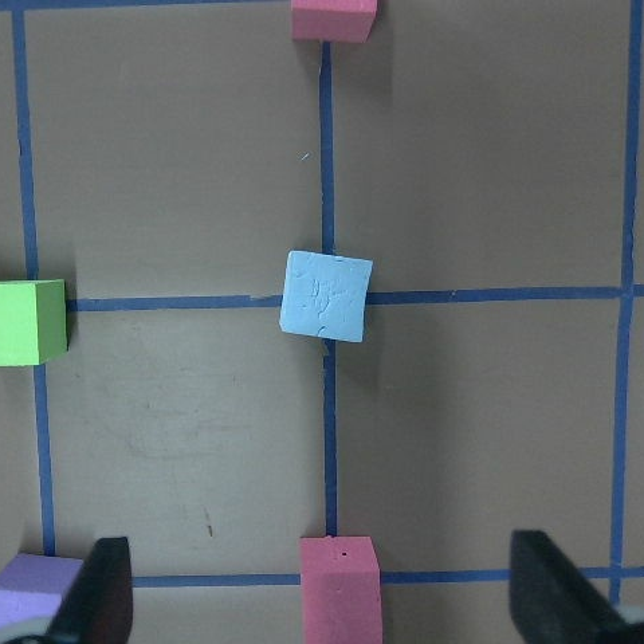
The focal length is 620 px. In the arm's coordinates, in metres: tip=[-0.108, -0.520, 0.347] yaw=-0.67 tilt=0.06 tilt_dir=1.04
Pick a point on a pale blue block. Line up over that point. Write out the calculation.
Pale blue block: pixel (325, 285)
Spot straight below the gripper: (290, 371)
Gap right in the image ~ 0.025 m
Gap up in the image ~ 0.070 m
Image right, in the arm's axes = (cos(yaw), sin(yaw)) = (cos(-0.67), sin(-0.67)) = (0.784, -0.621)
Image up, in the arm's axes = (-sin(yaw), cos(yaw)) = (0.621, 0.784)
Move = gap right * image right + gap up * image up = 0.025 * (0.784, -0.621) + 0.070 * (0.621, 0.784) = (0.063, 0.039) m
Goal = tip + move = (-0.108, -0.520) + (0.063, 0.039) = (-0.045, -0.481) m
Length of the move = sqrt(0.063**2 + 0.039**2) = 0.074 m
Lined up before moving (within 0.02 m)? 0.074 >= 0.02, so no
